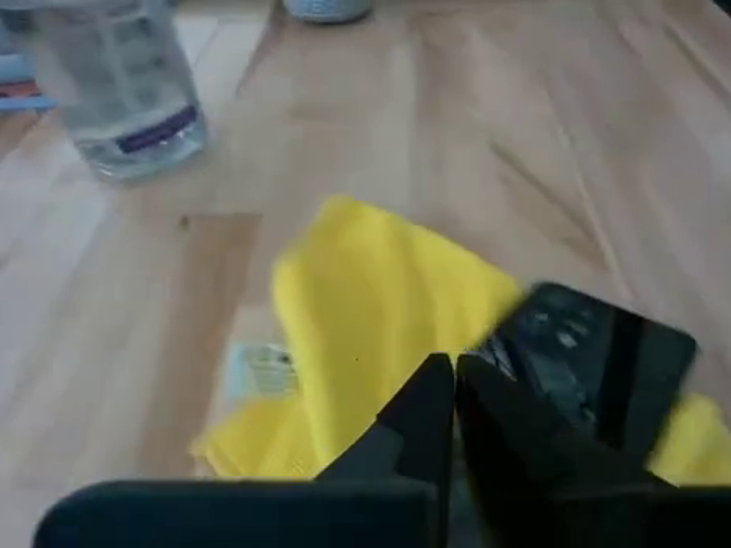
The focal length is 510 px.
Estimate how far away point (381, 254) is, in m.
0.24
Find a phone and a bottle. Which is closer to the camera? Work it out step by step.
Phone: pixel (600, 359), depth ≈ 19.5 cm
Bottle: pixel (99, 46), depth ≈ 25.8 cm
Compare the depths: 19.5 < 25.8
Answer: phone
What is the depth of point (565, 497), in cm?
5.2
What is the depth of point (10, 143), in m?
0.36
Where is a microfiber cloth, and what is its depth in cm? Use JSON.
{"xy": [388, 296], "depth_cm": 22.9}
